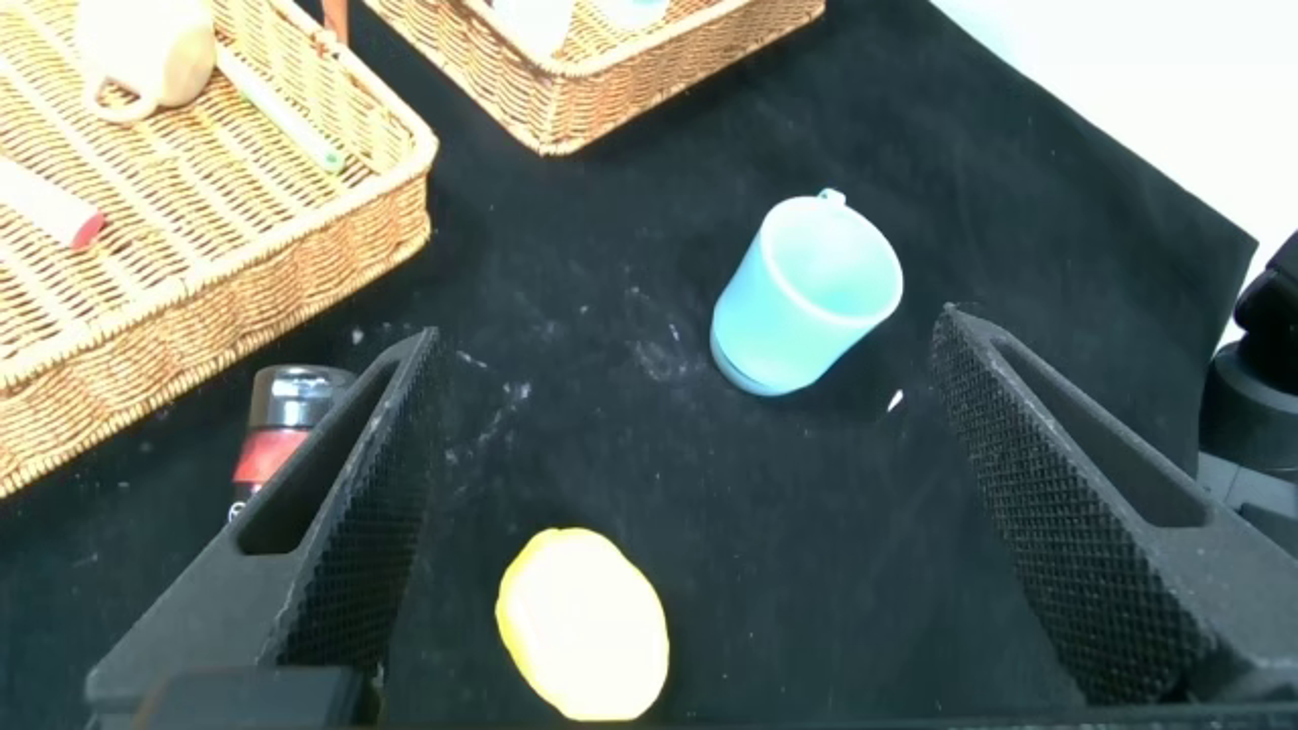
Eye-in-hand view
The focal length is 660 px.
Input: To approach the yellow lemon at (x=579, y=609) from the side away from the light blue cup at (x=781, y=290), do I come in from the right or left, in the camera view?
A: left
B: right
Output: A
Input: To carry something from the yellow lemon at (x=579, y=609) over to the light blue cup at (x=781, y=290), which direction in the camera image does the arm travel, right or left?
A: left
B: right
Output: B
